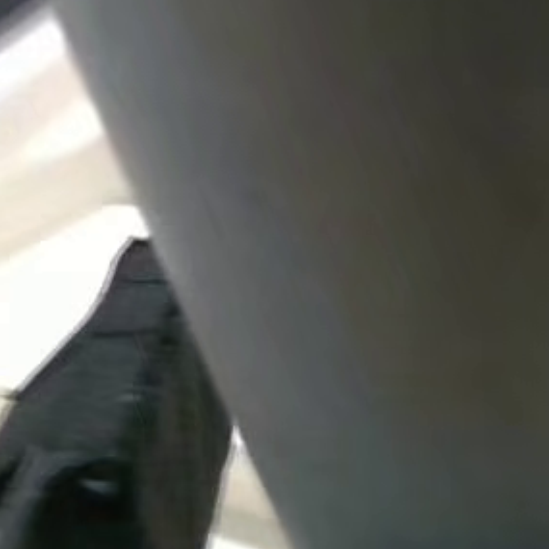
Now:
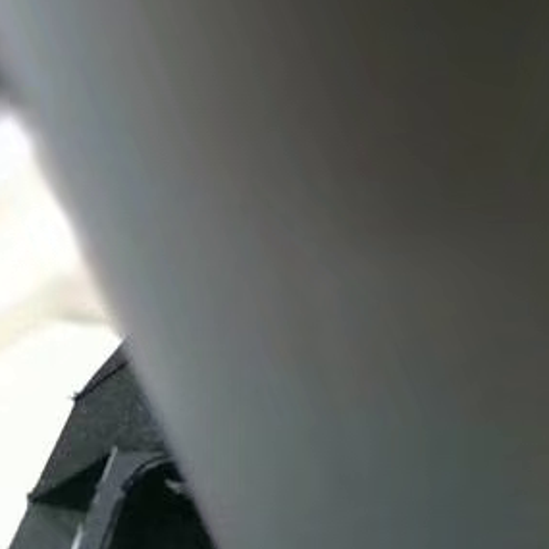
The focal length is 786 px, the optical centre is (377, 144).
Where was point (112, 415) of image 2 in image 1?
on the gripper
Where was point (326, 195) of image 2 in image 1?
out of view
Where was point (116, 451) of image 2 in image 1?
on the gripper
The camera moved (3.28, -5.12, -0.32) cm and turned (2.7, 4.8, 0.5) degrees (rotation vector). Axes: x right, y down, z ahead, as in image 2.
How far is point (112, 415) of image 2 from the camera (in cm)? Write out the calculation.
Match in image 1: it moves with the camera, so can't triangulate
Depth by eye ≈ 7.0 cm
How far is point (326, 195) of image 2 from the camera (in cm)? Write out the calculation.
Match in image 1: out of view, so can't triangulate
Depth by eye ≈ 4.9 cm
